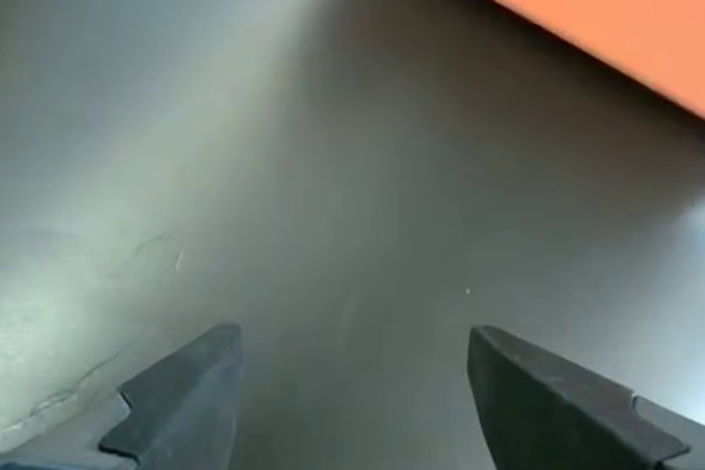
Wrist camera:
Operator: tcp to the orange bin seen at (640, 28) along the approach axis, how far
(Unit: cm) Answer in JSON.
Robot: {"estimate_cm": 13.5}
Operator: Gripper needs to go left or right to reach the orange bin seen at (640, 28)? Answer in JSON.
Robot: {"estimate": "right"}
